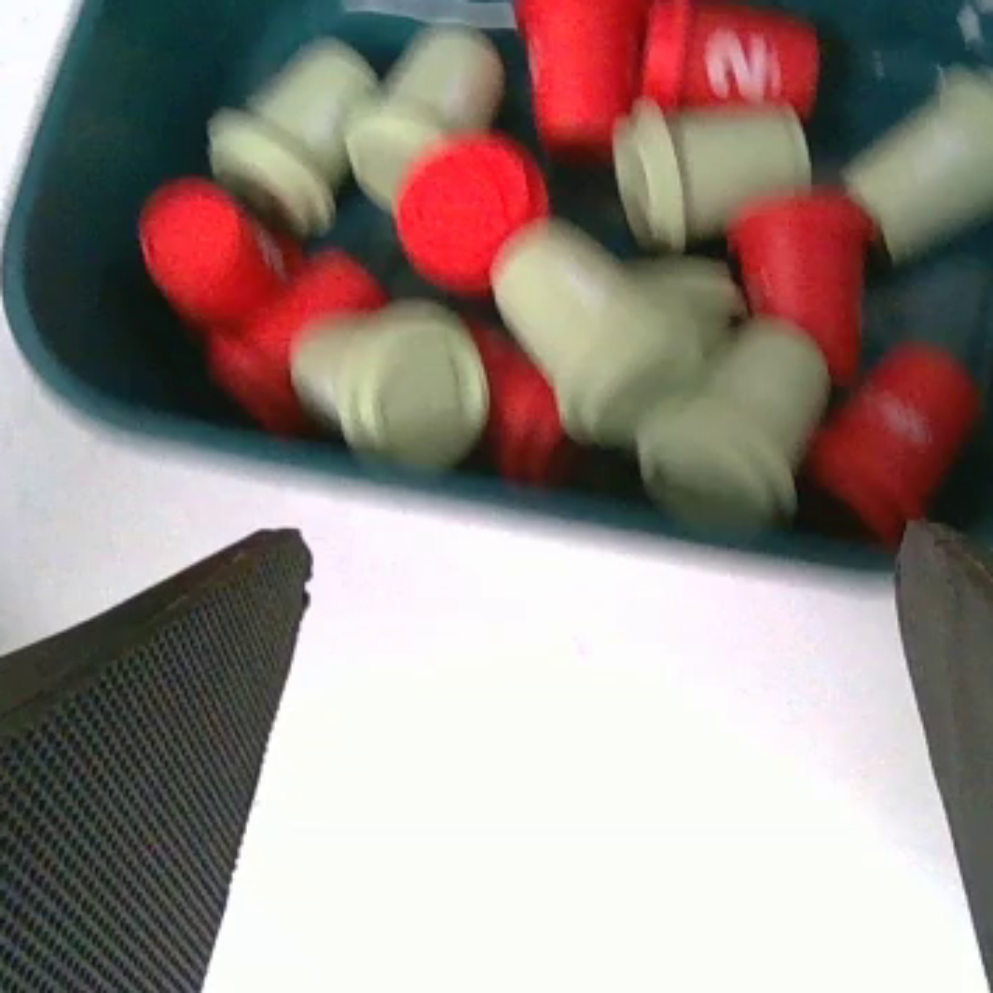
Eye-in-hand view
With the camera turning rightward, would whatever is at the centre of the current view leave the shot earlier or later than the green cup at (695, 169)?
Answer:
earlier
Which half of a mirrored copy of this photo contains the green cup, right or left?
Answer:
left
